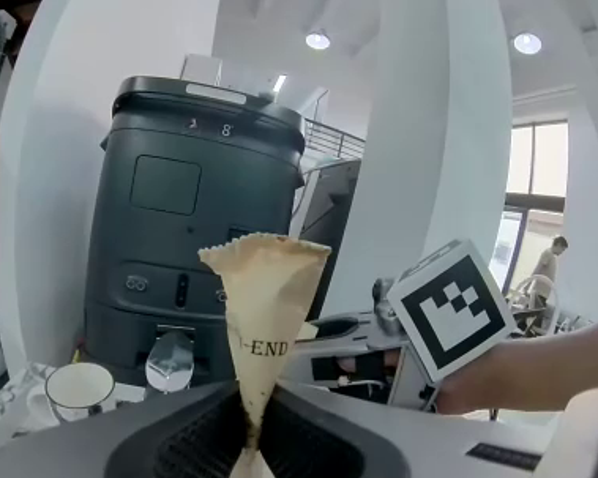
From where the picture was taken, the paper-wrapped toothbrush at [264, 308] is about 88 mm away.
In camera coordinates, the spot at [280, 89] has a depth of 5177 mm.
The spot at [201, 445] has a depth from the camera of 59 mm.
Seen from the camera, the spot at [205, 459] lies at a depth of 60 mm.
Between the spot at [303, 144] and the spot at [278, 63], the nearer to the camera turns out to be the spot at [303, 144].
In the real scene, the spot at [256, 63] and the paper-wrapped toothbrush at [264, 308] are separated by 6225 mm, point to point.
Measured from the camera, the spot at [256, 63] is 4783 mm away.
The actual distance between the spot at [201, 445] and the spot at [303, 144] is close to 652 mm.
